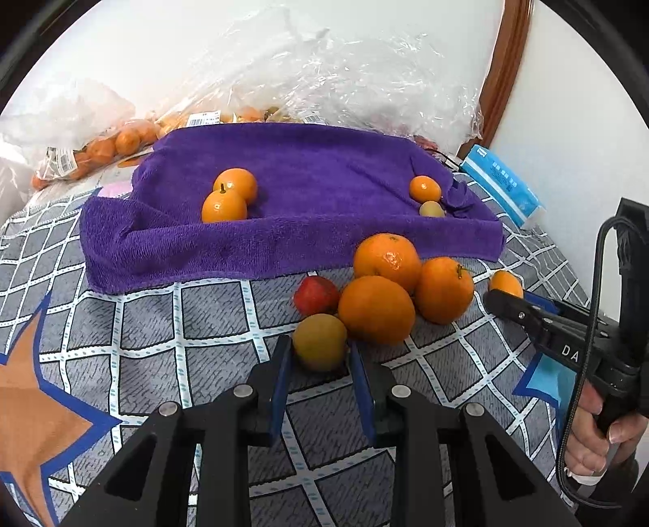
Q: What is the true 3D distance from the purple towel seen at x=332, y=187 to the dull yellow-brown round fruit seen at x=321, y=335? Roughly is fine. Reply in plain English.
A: That's roughly 17 cm.
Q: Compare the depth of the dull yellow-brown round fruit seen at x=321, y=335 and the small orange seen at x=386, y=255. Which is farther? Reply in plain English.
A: The small orange is more distant.
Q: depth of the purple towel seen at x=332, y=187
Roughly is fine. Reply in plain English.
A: That's 23 cm.
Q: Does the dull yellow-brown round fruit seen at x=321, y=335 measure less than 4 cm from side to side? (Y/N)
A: Y.
